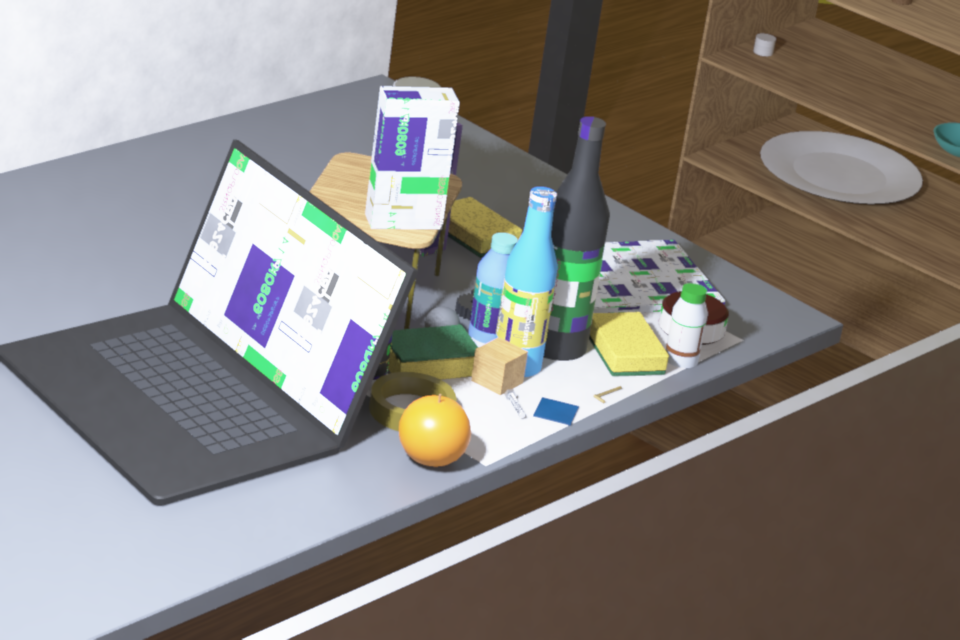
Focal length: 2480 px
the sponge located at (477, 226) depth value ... 3.24 metres
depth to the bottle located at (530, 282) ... 2.90 metres
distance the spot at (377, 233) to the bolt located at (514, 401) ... 0.26 metres
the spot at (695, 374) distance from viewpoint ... 3.02 metres
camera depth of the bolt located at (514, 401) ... 2.89 metres
